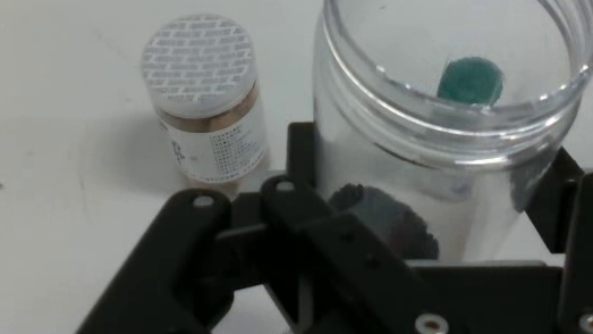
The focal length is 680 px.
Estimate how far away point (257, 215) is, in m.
0.145
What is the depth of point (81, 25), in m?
0.559
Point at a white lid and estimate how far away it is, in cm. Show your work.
Pixel: (198, 66)
Edge pixels: (143, 74), (253, 57)
Size in pixels = √((253 − 143)² + (74 − 57)²) = 111 px
Actual size ≈ 6.1 cm
Depth = focal length × actual size / size in pixels = 680 × 6.1 / 111 = 37.4 cm
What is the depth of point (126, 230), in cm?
45.1
